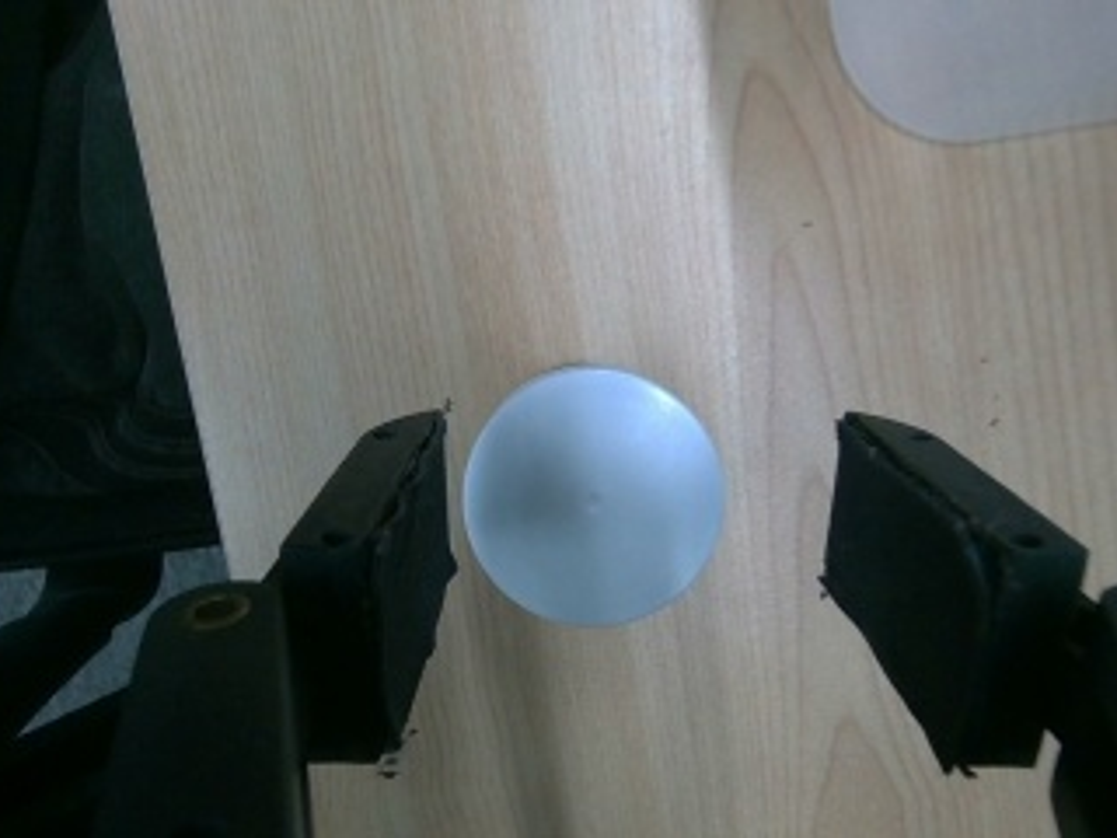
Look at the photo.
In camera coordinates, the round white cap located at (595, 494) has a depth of 0.117m.
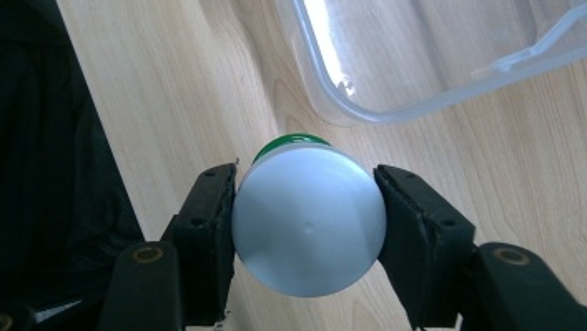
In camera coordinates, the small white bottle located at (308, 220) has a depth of 0.087m.
